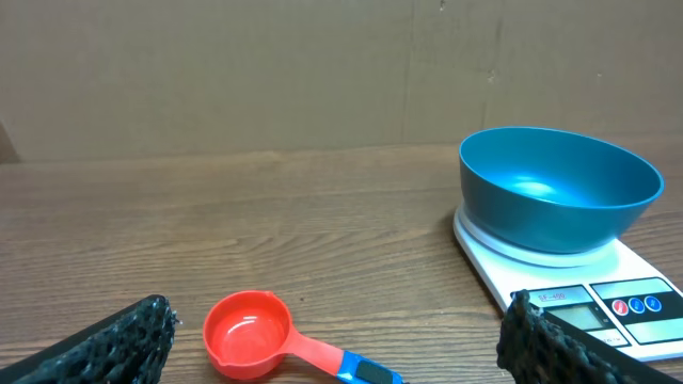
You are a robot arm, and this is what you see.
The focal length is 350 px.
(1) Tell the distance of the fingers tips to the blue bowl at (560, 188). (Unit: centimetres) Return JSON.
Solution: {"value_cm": 37.7}
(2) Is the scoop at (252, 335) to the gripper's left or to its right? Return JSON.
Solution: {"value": "left"}
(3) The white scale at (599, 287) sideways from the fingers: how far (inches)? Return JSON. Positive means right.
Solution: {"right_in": 8.6}
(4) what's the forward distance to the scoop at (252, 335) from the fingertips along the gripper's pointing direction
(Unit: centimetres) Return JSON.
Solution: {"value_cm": 12.3}
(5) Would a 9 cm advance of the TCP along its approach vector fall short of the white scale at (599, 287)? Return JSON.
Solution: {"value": true}
